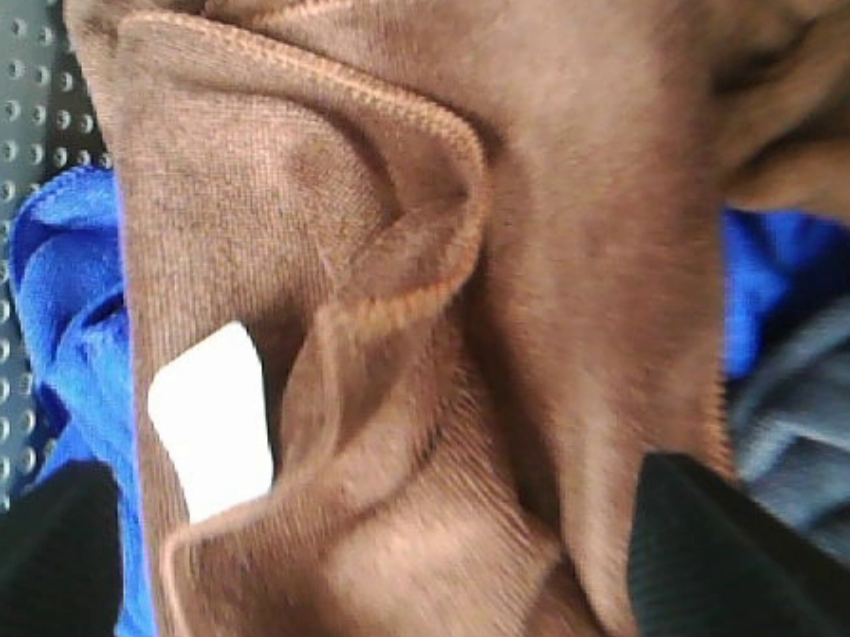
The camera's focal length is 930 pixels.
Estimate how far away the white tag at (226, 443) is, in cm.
19.4
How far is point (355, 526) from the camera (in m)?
0.18
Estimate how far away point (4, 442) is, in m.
0.24
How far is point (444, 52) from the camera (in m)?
0.21
